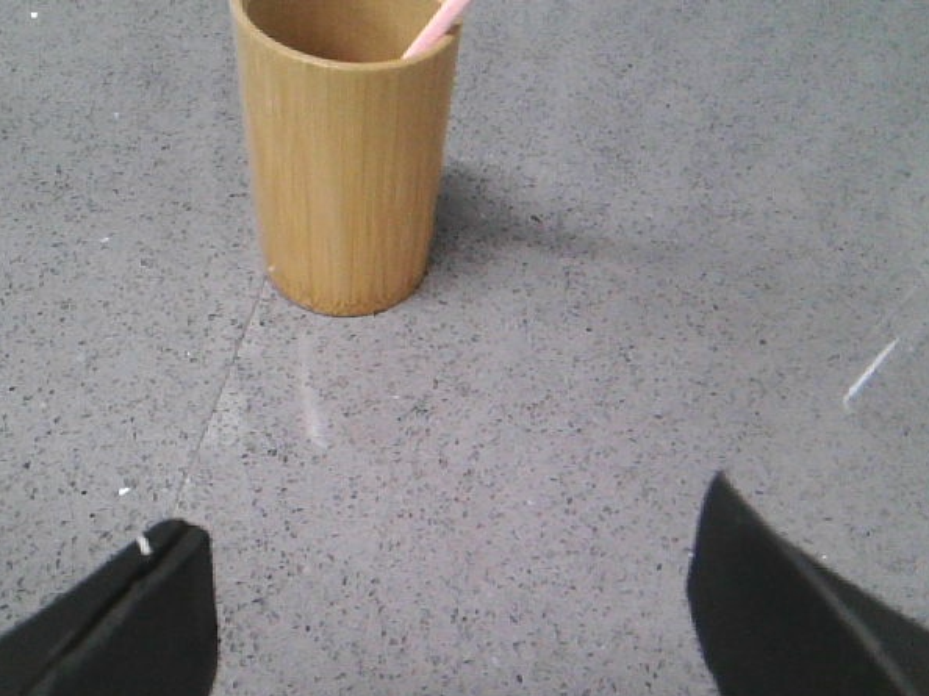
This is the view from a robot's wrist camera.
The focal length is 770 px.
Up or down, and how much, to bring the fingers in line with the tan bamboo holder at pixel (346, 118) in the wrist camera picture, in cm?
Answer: up 5.5
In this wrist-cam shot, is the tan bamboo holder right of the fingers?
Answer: Nope.
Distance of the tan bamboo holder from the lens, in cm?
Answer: 26.6
